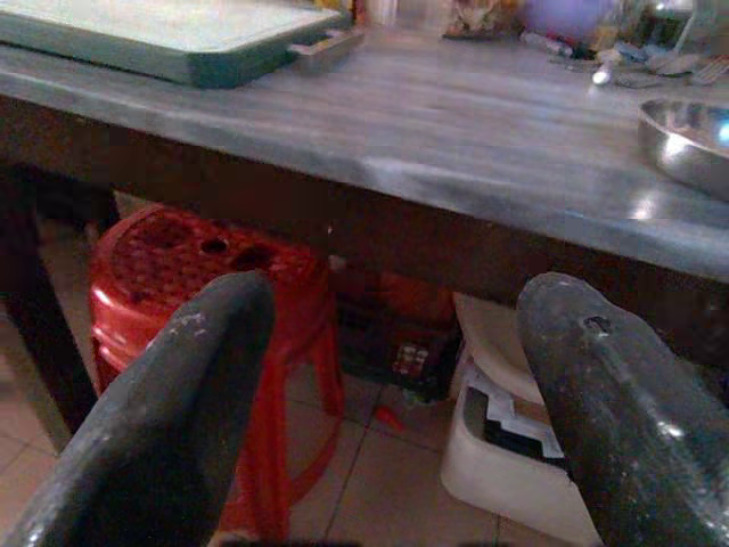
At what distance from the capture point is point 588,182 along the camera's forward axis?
0.841ft

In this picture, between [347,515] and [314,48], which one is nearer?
[314,48]

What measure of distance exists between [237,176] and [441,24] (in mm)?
365

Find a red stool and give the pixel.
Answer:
[205,274]

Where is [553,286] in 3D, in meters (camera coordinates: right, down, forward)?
(0.038, 0.002, 0.097)

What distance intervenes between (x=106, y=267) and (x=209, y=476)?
0.536 m

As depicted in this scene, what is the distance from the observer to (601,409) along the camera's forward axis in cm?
6.9

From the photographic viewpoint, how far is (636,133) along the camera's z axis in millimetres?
336

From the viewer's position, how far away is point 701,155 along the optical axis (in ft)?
0.807

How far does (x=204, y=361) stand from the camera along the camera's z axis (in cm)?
6.7

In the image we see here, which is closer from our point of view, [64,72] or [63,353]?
[64,72]

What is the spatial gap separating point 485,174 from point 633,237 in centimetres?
7.8

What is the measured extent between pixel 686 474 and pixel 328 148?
0.223 m

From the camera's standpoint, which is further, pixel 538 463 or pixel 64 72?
pixel 538 463

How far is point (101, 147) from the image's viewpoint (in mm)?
291

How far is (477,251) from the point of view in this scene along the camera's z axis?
0.807 ft

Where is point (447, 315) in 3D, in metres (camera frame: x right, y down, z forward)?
(0.141, 0.072, 0.838)

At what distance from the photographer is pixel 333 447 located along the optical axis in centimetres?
81.7
